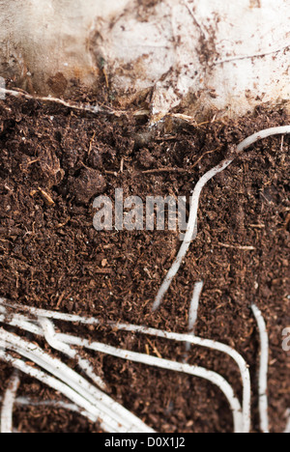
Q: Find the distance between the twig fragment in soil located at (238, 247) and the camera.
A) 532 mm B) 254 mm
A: B
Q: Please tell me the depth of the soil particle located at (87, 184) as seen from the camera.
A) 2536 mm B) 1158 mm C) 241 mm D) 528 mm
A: C
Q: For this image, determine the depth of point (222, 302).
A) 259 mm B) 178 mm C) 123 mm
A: A
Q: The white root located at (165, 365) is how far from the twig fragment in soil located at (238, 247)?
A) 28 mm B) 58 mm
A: B
